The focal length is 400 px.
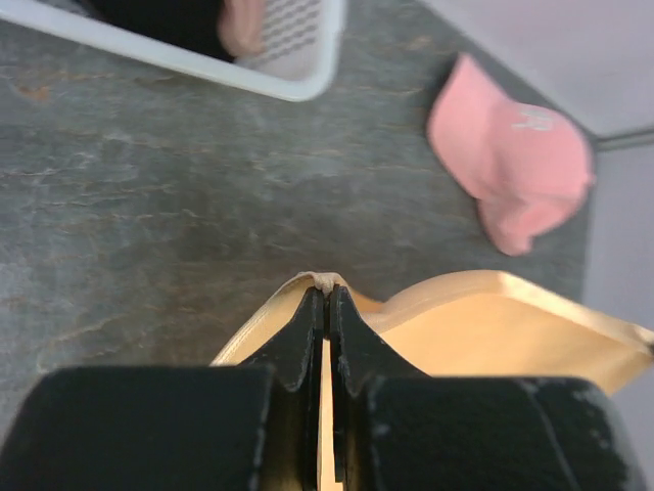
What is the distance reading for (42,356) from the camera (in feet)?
0.935

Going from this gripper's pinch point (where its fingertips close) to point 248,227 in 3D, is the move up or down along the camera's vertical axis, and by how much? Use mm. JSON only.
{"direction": "up", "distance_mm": 37}

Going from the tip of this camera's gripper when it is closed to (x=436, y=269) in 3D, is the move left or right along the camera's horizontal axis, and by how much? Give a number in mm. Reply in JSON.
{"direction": "right", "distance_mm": 135}

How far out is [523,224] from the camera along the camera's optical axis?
53.6 centimetres

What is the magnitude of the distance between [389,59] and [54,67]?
0.333 m

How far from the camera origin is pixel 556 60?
57.8 centimetres

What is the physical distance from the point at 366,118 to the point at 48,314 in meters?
0.349

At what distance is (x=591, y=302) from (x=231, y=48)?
29.85 inches

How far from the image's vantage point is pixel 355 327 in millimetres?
104

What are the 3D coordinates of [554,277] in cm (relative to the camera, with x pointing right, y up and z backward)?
(37.9, -5.2, -68.1)

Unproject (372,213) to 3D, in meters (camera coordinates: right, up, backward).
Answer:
(0.045, 0.038, -0.452)

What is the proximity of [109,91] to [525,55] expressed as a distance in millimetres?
552

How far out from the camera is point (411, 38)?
19.01 inches

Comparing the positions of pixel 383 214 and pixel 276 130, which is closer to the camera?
pixel 276 130

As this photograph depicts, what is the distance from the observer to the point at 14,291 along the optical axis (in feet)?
0.904

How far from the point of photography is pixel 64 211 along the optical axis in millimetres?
292

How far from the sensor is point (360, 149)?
44.2 centimetres

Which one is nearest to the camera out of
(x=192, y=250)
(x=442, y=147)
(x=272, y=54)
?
(x=272, y=54)

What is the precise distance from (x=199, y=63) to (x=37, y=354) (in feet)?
0.763

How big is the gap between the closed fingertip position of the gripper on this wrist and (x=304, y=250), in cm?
25.7

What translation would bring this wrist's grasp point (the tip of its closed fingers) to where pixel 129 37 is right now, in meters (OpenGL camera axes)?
(-0.111, 0.134, -0.069)

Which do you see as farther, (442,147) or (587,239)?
(587,239)

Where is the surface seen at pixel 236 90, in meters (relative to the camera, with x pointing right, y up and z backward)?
(-0.088, 0.143, -0.363)

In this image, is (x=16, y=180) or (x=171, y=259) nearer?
(x=16, y=180)

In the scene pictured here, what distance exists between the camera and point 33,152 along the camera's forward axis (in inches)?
11.05

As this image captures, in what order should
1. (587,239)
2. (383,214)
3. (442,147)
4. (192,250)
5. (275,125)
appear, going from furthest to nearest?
(587,239) → (442,147) → (383,214) → (275,125) → (192,250)

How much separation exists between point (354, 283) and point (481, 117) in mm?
263
